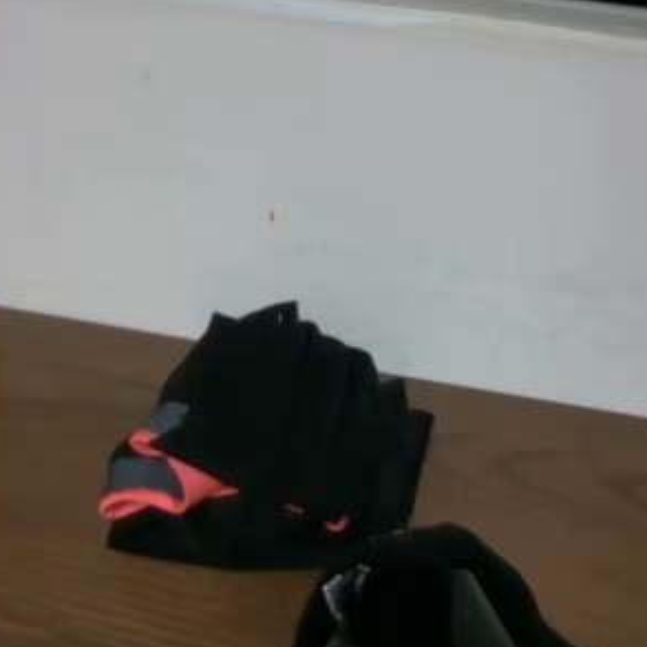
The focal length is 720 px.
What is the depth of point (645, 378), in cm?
72.2
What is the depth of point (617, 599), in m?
0.579
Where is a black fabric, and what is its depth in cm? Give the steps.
Location: (297, 429)
Edge pixels: (179, 417), (412, 501)
Size in pixels = √((412 - 179)² + (501 - 417)²) = 248 px
Physical size ≈ 20.7 cm
Distance from the camera = focal length · physical size / size in pixels = 720 · 20.7 / 248 = 60.1 cm
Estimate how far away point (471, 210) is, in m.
0.645
